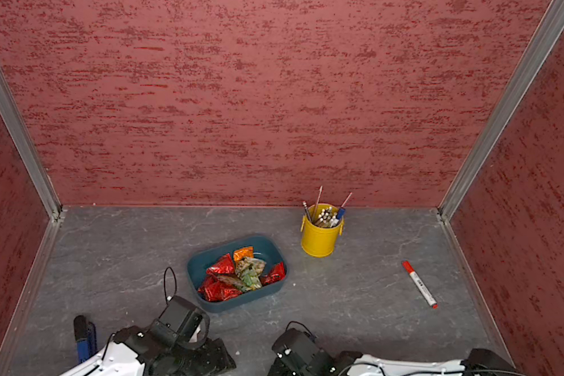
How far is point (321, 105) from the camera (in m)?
1.01
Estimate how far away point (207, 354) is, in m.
0.75
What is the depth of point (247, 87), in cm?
96.7
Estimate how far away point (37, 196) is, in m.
1.20
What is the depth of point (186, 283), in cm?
100.5
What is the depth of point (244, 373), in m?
0.92
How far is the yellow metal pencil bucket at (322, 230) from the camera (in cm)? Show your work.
Real size ~ 11.6 cm
Edges: (299, 230), (344, 230)
Size in the image = 344 - 299 = 45 px
Focal length ~ 410 px
Distance = focal length * real size / size in the image = 410 * 11.6 / 45 = 105.7 cm
